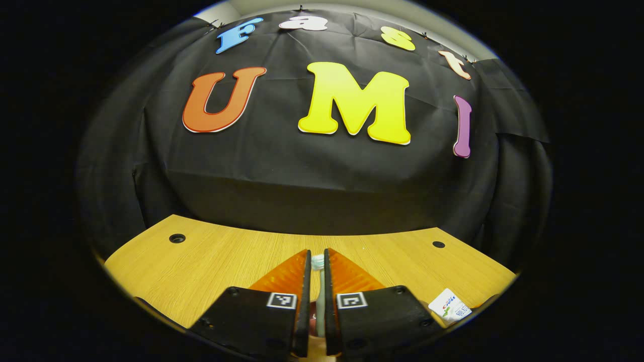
Which is farther away in this picture, point (x=383, y=240) or point (x=338, y=288)?
=> point (x=383, y=240)
Compute the depth of point (x=408, y=113) in camera coordinates. In cm, please.
=> 40.2
Estimate depth: point (x=275, y=197). In cm, please.
=> 39.4
Where along the depth axis is point (x=426, y=106), counting from the camera, in cm?
=> 40.5
Need depth of point (x=289, y=97) from the camera. In cm, please.
=> 38.1
how far point (x=338, y=288) from point (x=408, y=113)
In cm, please.
=> 52.7
